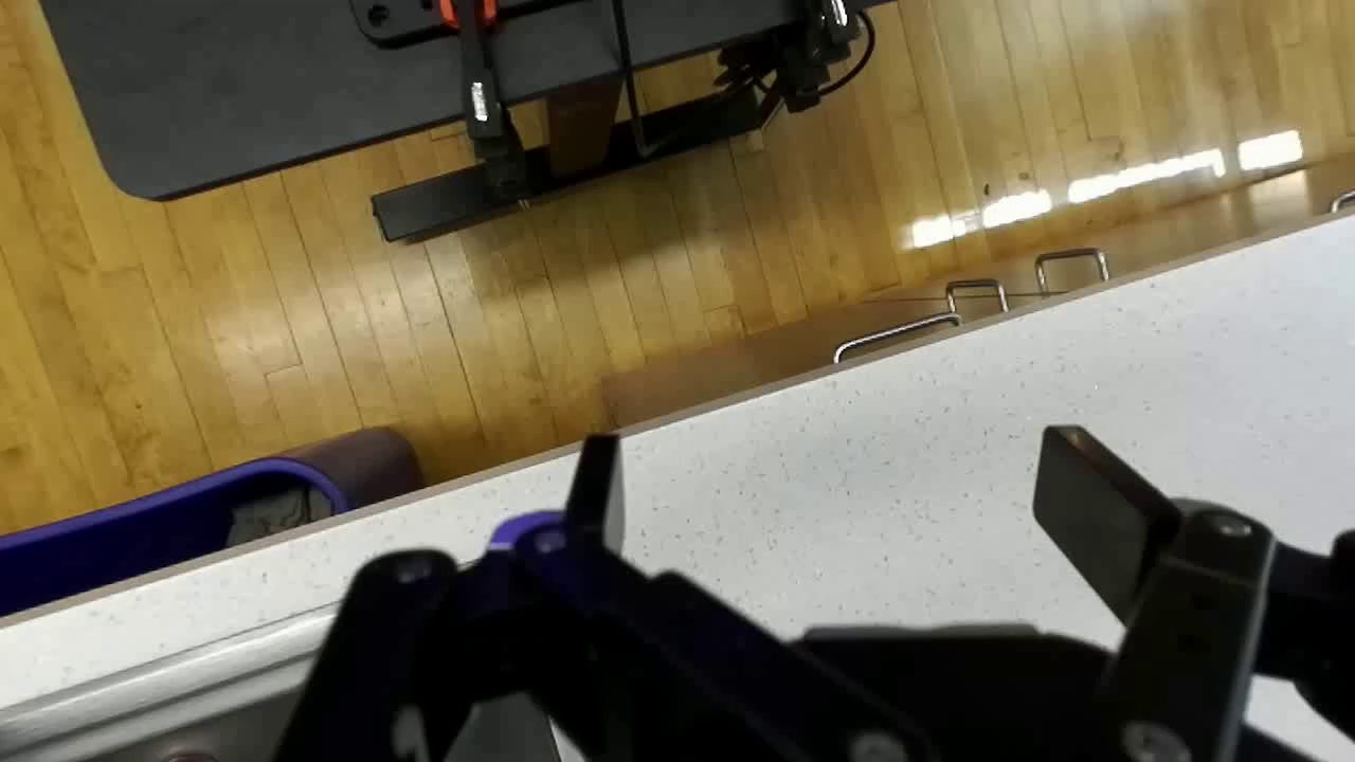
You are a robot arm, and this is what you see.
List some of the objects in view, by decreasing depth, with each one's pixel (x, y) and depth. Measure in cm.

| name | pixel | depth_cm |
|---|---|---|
| purple object | [192, 520] | 80.6 |
| black desk | [176, 97] | 42.1 |
| stainless steel sink | [232, 700] | 41.4 |

